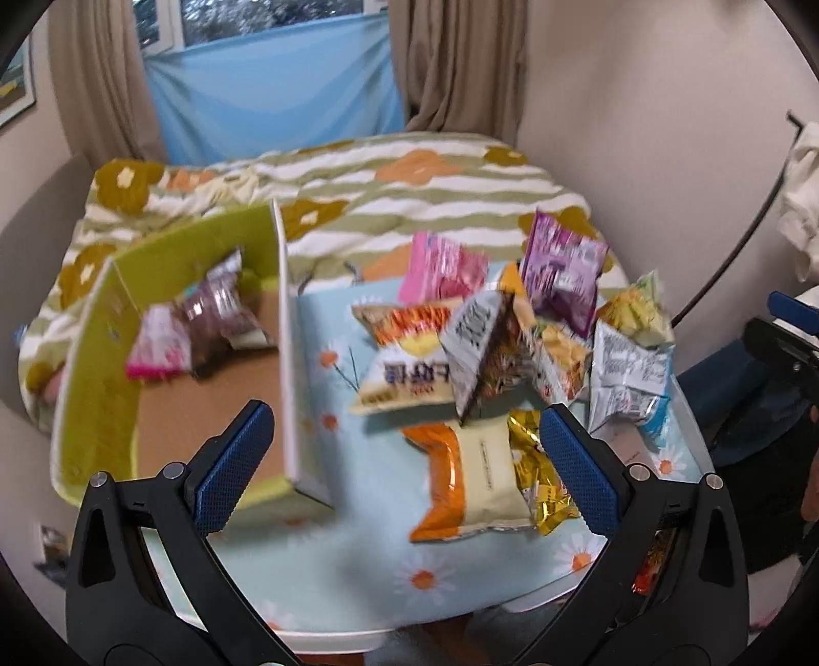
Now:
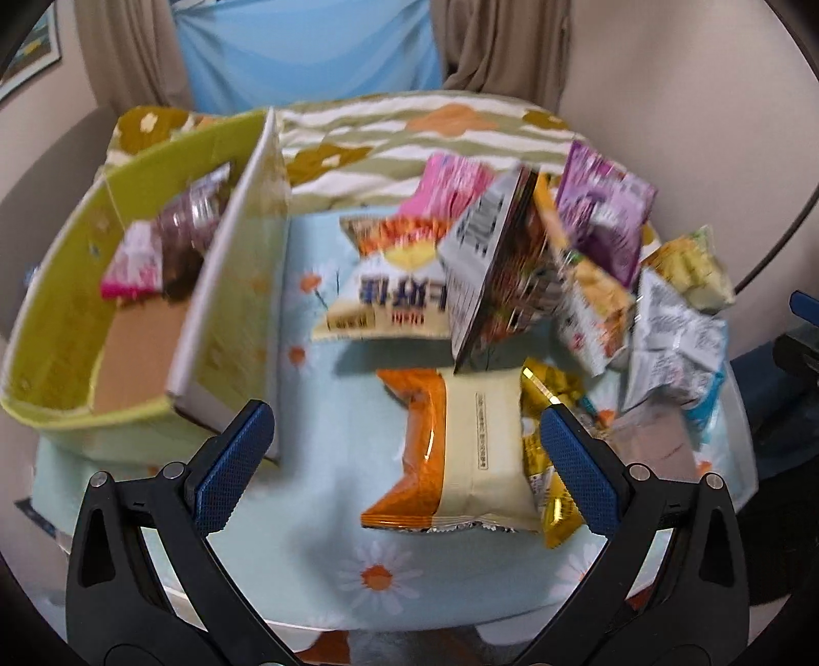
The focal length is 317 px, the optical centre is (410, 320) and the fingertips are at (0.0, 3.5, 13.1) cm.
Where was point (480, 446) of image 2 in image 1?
[486, 474]
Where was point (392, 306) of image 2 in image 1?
[410, 384]
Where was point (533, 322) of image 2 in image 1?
[513, 385]
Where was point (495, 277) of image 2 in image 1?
[486, 362]
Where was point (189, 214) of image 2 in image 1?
[213, 305]
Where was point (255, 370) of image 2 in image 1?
[306, 440]
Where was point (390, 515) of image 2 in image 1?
[431, 531]
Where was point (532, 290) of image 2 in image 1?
[512, 365]
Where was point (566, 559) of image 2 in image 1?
[560, 546]
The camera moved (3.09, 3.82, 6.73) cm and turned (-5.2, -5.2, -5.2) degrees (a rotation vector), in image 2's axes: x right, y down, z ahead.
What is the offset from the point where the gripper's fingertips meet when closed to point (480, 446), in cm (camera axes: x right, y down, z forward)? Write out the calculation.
Match in image 1: (486, 474)
Lens distortion: too large to triangulate
Depth: about 15.4 cm
Right of the camera: about 3.7 cm
Down from the camera: about 6.6 cm
Offset = (right, down, depth) - fingertips = (3.7, 6.6, 15.4) - (0.0, 3.5, 13.1) = (3.7, 3.1, 2.3) cm
Between the fingers? no
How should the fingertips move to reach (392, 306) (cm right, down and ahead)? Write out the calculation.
Match in image 1: (410, 384)
Lens distortion: small
Without the rotation = (410, 384) rotated by (5.2, 5.2, 5.2) degrees = (434, 356)
Parallax in y = 356 - 306 = 50 px
Pixels from centre = 356 - 320 = 36 px
Depth = (focal length * move down - pixels from centre * move ahead) / parallax = (317 * 3.82 - 36 * 6.73) / 50 = (1210.94 - 242.28) / 50 = 968.66 / 50 = 19.4 cm
Right of the camera = (x - centre x) * depth / focal length = (392 - 410) * 19.4 / 317 = -1.1 cm
Down from the camera = (y - centre y) * depth / focal length = (306 - 320) * 19.4 / 317 = -0.9 cm
Offset = (right, down, depth) - fingertips = (-1.1, -0.9, 19.4) - (0.0, 3.5, 13.1) = (-1.1, -4.4, 6.3) cm
Between the fingers? no
